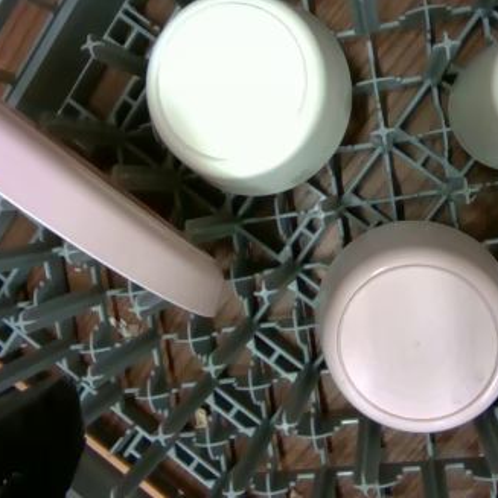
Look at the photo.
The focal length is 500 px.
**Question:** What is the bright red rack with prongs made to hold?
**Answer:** The rack is grey-green, not red; it holds dishes.

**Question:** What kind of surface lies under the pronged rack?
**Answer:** A brown wooden-looking surface

**Question:** In the wrist camera image, what side-to-side and up-down translation aligns the tool tip with the plate @ (46, 163) (cm)? Round it.
**Answer:** left by 9 cm, then up by 2 cm

**Question:** i need the depth for the spot @ (419, 323)
Use cm. Round it.
**Answer:** approximately 24 cm

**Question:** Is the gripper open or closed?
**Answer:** It can't be told from this view, as only a dark shape shows at the edge.

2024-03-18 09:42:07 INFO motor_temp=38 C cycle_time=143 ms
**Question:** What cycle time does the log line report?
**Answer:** 143 ms

**Question:** Compute the distance along the gripper's forward axis from the finger tips to the bowl @ (247, 73). Use cm. Round it.
**Answer:** approximately 19 cm

**Question:** Tell me whether the bowl @ (247, 73) is above or below the gripper axis in the wrist view, and how far. Use cm. Round it.
**Answer:** up by 3 cm

